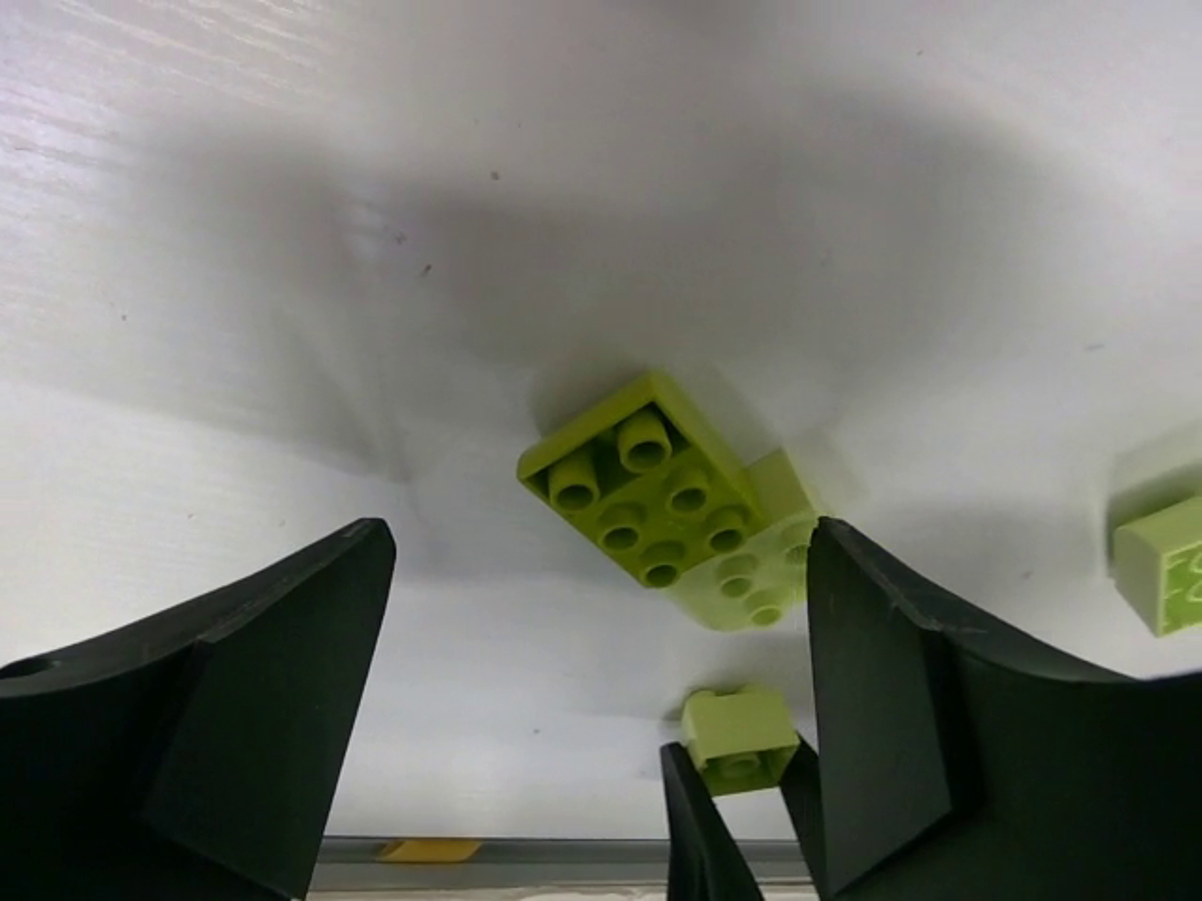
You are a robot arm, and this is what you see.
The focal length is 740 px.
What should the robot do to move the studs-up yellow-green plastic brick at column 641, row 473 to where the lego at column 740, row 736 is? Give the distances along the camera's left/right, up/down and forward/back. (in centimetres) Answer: right by 3.5 cm, down by 8.3 cm, forward by 8.5 cm
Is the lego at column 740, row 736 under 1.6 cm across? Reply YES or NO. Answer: NO
